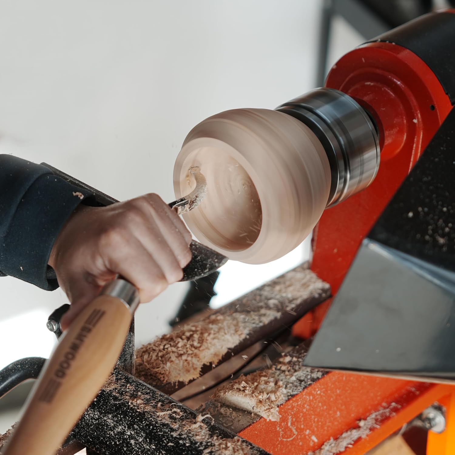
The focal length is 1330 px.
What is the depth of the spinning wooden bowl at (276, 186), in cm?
122.9
